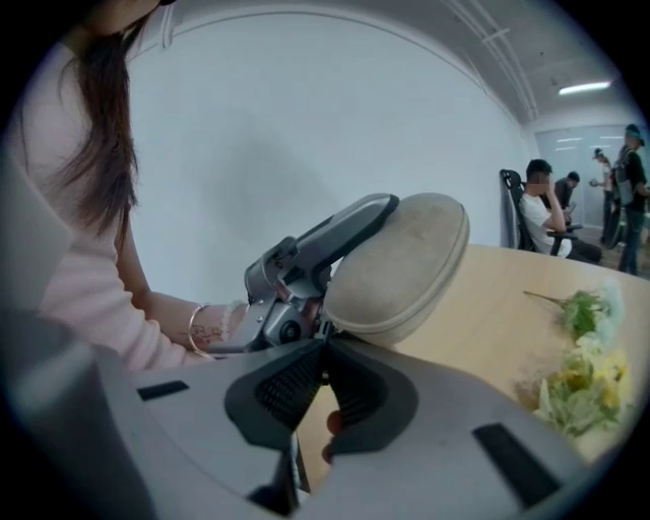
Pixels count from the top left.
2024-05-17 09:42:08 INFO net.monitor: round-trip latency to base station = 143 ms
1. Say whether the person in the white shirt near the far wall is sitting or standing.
They are sitting in a black chair.
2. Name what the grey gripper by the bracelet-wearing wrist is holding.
It is holding a beige, rounded case.
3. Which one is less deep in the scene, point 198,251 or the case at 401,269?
the case at 401,269
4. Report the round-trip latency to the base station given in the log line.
The round-trip latency is 143 ms.
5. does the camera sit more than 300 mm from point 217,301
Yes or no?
yes
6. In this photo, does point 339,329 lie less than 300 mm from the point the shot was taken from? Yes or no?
yes
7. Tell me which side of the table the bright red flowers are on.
Right side, but they're yellow and pale, not red.
